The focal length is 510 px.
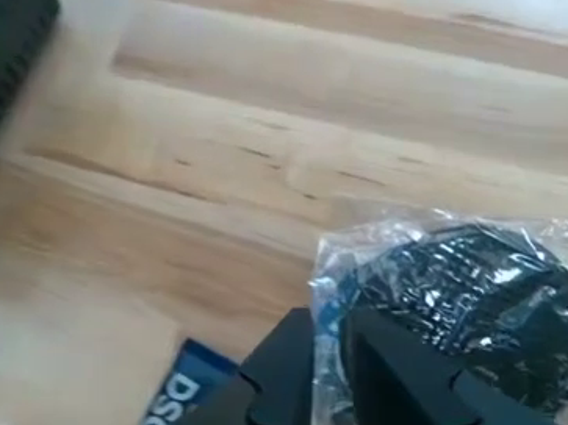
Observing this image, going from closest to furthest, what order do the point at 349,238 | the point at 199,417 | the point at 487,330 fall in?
the point at 199,417
the point at 487,330
the point at 349,238

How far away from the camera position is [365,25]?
0.228 metres

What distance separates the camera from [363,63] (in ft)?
0.730

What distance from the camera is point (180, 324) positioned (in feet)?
0.631

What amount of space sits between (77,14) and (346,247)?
0.175 metres

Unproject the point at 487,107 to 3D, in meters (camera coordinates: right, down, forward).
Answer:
(0.084, -0.043, 0.210)

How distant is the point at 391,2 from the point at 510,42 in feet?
0.180

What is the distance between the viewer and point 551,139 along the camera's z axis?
0.202m

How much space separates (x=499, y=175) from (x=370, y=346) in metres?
0.140

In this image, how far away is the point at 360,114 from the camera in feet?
0.704

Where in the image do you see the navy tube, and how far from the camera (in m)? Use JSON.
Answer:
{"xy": [180, 399], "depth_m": 0.176}

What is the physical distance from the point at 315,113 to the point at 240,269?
0.241 ft

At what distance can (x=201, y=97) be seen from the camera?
22.4 cm

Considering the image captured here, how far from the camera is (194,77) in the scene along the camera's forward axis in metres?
0.228

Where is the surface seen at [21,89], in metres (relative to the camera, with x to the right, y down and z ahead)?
(-0.121, -0.056, 0.235)

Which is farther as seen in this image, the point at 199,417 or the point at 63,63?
the point at 63,63

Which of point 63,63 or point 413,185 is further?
point 63,63

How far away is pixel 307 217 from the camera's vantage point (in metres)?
0.202
